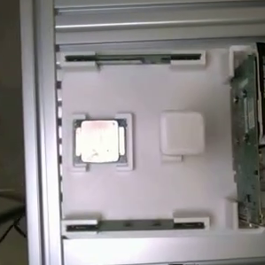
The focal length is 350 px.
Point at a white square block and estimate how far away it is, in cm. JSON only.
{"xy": [182, 134], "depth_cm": 22.2}
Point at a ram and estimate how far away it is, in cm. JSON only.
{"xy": [150, 225], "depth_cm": 34.9}
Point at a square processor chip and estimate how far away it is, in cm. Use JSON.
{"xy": [98, 143], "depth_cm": 35.1}
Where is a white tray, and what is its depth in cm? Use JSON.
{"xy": [142, 184], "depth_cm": 36.2}
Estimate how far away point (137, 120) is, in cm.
36.4
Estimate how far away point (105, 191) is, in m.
0.362
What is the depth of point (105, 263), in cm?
36.8
